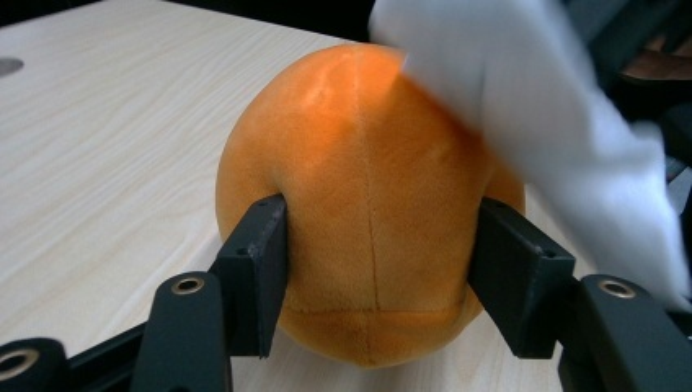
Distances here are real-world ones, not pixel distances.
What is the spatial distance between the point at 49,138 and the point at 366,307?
0.286 m

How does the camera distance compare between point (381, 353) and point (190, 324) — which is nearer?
point (190, 324)

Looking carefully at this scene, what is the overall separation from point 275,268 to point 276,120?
3.9 cm

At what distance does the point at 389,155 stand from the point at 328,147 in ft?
0.048

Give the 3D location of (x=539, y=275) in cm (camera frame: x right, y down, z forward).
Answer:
(3.9, 1.6, 7.0)

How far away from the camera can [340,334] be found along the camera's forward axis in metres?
0.093

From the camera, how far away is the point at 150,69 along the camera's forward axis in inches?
13.56

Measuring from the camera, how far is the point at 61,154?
24.5 cm

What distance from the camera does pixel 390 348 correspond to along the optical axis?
0.305ft

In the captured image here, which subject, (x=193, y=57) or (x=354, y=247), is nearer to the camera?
(x=354, y=247)

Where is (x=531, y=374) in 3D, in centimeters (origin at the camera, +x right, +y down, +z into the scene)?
(8.5, 8.2, 16.1)

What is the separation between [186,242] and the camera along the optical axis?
0.198 m

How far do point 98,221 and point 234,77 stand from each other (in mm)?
195

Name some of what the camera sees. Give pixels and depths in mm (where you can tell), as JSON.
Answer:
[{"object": "wipe", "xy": [557, 147]}, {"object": "ball", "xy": [368, 203], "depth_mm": 85}]

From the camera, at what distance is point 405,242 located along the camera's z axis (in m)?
0.087

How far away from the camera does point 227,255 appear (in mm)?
67

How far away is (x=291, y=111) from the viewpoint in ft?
0.298

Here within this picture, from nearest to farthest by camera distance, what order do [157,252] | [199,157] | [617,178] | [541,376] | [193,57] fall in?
[617,178]
[541,376]
[157,252]
[199,157]
[193,57]
